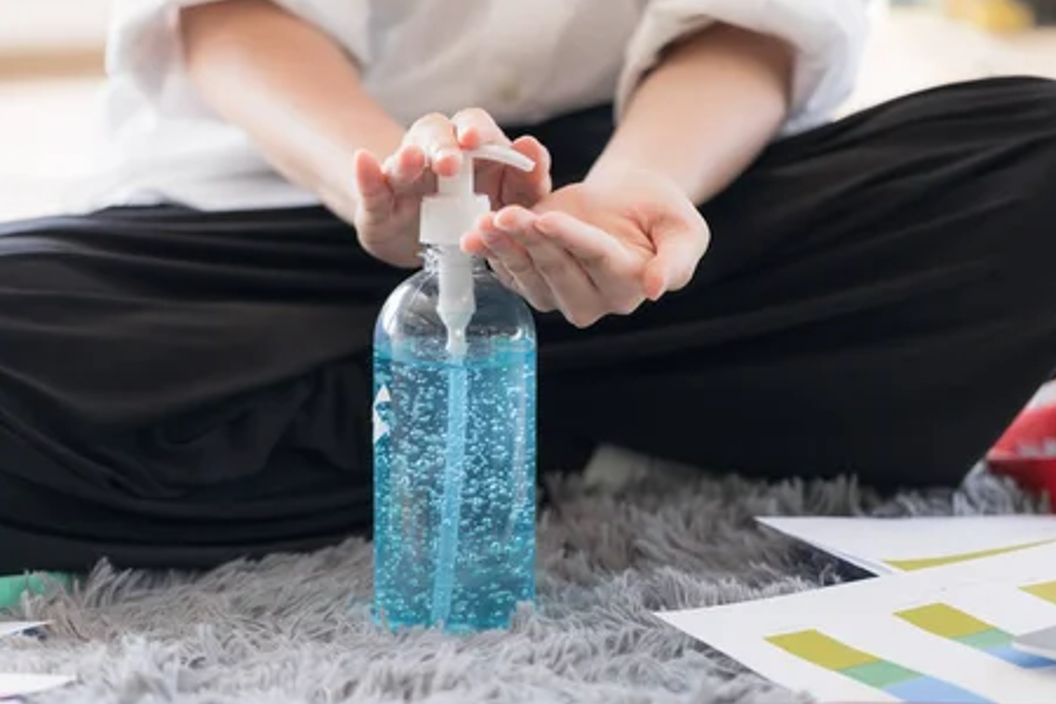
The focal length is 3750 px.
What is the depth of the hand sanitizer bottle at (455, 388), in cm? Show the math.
Edge pixels: (468, 153), (465, 629)
True size ~ 20.8 cm
Apparent size = sqrt((468 - 465)**2 + (629 - 153)**2) = 476 px
Depth = focal length * true size / apparent size = 3750 * 20.8 / 476 = 163.9 cm
